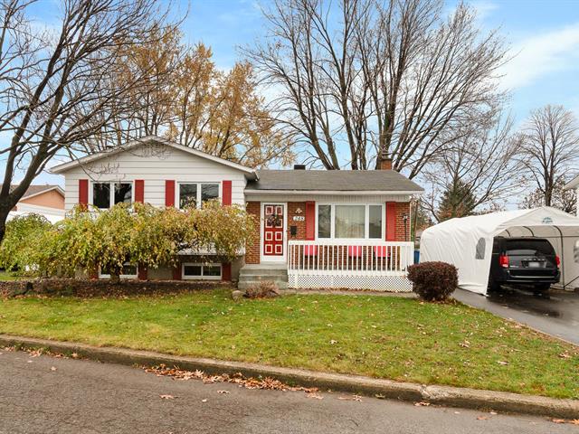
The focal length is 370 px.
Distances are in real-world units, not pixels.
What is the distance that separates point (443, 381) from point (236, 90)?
23727mm

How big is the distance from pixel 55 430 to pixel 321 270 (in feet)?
28.5

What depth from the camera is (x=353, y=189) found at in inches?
520

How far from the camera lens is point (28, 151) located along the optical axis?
11445 mm

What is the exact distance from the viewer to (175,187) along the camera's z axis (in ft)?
41.9

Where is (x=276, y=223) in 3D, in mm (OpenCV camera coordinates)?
(-480, 248, 13656)

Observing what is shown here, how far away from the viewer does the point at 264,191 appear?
13.0 m

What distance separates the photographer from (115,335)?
19.6ft

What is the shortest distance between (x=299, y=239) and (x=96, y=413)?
10.2m

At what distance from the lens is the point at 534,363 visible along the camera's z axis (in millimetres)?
5113

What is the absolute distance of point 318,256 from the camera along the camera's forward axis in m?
11.5

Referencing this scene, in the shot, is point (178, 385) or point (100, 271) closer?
point (178, 385)

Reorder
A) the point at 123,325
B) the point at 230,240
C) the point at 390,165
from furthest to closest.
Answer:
1. the point at 390,165
2. the point at 230,240
3. the point at 123,325

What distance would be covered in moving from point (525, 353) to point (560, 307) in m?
6.00

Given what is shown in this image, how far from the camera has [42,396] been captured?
404cm

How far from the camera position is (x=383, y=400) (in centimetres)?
425

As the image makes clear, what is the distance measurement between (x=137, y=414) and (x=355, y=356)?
9.31 feet

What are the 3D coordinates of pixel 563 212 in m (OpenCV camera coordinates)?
(8.83, -0.13, 12.04)

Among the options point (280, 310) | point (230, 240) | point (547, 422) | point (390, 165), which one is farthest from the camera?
point (390, 165)

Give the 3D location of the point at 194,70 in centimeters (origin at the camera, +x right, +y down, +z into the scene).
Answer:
(-569, -871, 2225)

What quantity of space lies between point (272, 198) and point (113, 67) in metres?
6.57

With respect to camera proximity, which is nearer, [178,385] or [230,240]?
[178,385]

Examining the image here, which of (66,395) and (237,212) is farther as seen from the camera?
(237,212)
